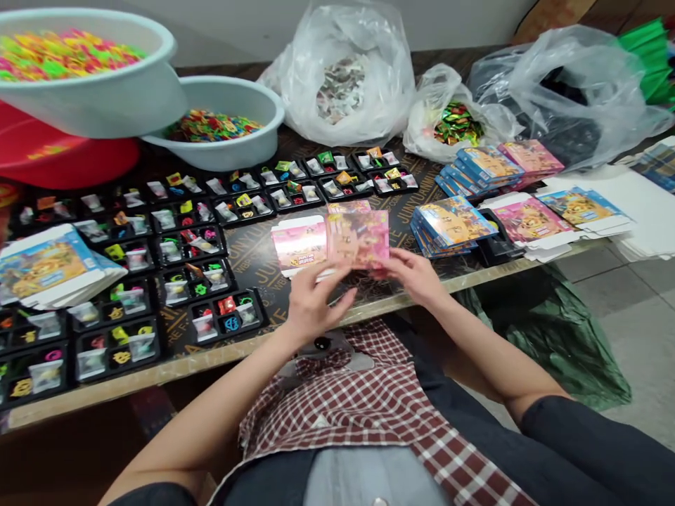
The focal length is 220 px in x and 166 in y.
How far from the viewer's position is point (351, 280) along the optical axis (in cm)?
44.1

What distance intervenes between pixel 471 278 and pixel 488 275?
0.04 meters

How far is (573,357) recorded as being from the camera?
0.58 metres

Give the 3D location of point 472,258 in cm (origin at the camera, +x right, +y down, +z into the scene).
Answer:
(30.1, 1.8, 46.7)

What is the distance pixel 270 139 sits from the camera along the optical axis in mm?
590

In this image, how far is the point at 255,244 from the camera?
0.50 meters

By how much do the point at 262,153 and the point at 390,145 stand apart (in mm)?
352

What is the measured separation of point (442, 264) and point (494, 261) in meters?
0.11

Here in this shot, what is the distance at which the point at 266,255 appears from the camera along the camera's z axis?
47.8cm

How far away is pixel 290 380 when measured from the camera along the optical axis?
1.231ft

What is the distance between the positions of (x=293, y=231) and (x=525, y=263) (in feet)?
1.67

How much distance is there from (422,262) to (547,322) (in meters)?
0.69

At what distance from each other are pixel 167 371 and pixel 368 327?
343mm

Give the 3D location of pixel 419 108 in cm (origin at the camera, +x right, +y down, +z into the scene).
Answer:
(20.6, -48.1, 54.1)

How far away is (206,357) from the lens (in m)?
0.37

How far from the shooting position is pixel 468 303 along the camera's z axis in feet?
1.83

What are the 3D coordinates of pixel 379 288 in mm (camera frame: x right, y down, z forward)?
(87, 97, 438)

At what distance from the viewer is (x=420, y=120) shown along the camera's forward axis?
21.27 inches
